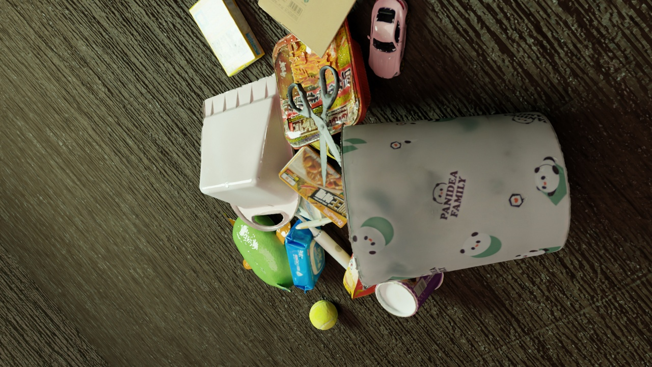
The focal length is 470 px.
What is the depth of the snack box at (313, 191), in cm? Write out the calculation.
Opposite edges: (282, 169), (346, 223)
True size ≈ 15.2 cm
Apparent size = √((346 - 282)² + (223 - 169)²) = 84 px
Depth = focal length · true size / apparent size = 470 · 15.2 / 84 = 85.0 cm
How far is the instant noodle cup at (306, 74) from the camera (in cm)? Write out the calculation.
Opposite edges: (290, 33), (315, 142)
True size ≈ 17.5 cm
Apparent size = √((315 - 290)² + (142 - 33)²) = 112 px
Depth = focal length · true size / apparent size = 470 · 17.5 / 112 = 73.4 cm
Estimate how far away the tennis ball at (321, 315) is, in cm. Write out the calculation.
Opposite edges: (323, 300), (323, 330)
True size ≈ 7.0 cm
Apparent size = 330 - 300 = 30 px
Depth = focal length · true size / apparent size = 470 · 7.0 / 30 = 109.7 cm
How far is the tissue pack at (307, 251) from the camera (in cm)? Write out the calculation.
Opposite edges: (298, 219), (313, 288)
True size ≈ 14.7 cm
Apparent size = √((313 - 298)² + (288 - 219)²) = 71 px
Depth = focal length · true size / apparent size = 470 · 14.7 / 71 = 97.3 cm
